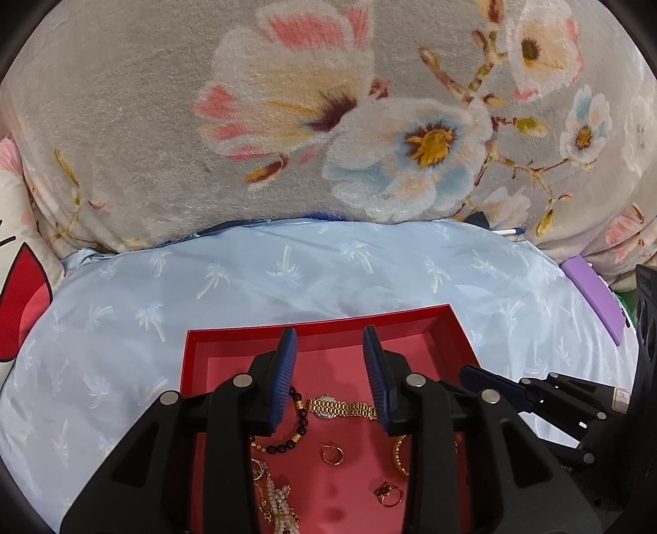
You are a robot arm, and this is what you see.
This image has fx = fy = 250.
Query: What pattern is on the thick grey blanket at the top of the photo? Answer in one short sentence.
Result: It has large flowers in white, pink and pale blue, with thin branches.
Query: depth from camera for the blue cloth located at (123, 328)
A rough figure will do.
Result: 8 in
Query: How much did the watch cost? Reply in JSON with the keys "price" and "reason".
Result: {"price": null, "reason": "The photo doesn't show what it cost, so I can't tell."}
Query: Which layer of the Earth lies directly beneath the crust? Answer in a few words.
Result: The mantle
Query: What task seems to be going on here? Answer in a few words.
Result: Picking up or sorting jewellery
